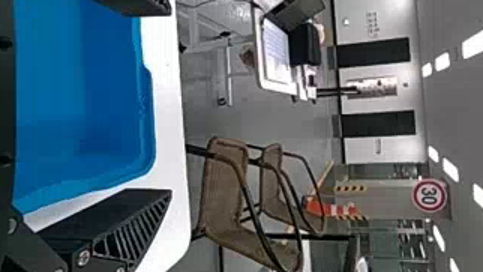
the blue bin at x=86, y=132 camera range (m): 0.4
camera-to-round red-rimmed sign at x=428, y=194 distance (m): 4.6
true width of the round red-rimmed sign at x=428, y=194 (m): 0.4
straight-line distance the round red-rimmed sign at x=428, y=194 to the blue bin at x=86, y=132 (m): 4.9
